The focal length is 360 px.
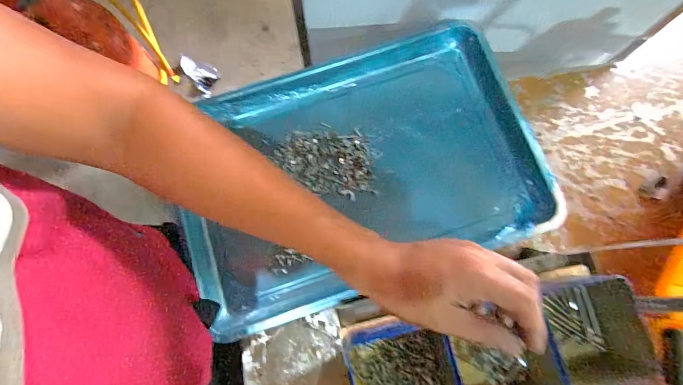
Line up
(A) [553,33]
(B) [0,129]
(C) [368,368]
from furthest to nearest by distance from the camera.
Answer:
1. (A) [553,33]
2. (C) [368,368]
3. (B) [0,129]

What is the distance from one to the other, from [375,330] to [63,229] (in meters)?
0.37

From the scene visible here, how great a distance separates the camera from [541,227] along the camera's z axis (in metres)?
0.55

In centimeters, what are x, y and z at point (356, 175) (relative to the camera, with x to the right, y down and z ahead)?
(2.6, -2.9, 62.9)

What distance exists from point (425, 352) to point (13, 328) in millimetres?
417

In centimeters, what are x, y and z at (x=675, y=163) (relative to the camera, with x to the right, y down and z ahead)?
(59.1, -5.1, 63.8)

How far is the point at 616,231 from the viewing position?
0.61 metres

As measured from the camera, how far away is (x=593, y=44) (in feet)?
2.22

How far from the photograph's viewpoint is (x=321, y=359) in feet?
1.84

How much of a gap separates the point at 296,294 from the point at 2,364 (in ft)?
1.32

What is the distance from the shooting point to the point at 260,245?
60.2 cm

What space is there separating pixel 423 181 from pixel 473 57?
23.6cm

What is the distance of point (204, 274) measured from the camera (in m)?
0.59

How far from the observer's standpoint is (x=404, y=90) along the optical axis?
2.222ft

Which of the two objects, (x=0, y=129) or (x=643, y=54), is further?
(x=643, y=54)

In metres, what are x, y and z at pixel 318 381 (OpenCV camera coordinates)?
(-0.035, 0.288, 0.550)

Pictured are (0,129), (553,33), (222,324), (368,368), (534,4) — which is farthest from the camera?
(553,33)

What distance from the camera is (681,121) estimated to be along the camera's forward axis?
2.157ft

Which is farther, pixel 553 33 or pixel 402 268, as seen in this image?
pixel 553 33

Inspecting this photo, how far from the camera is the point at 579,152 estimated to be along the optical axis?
642 mm

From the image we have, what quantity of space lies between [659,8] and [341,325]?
0.71 metres

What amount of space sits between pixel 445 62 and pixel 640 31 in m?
0.34
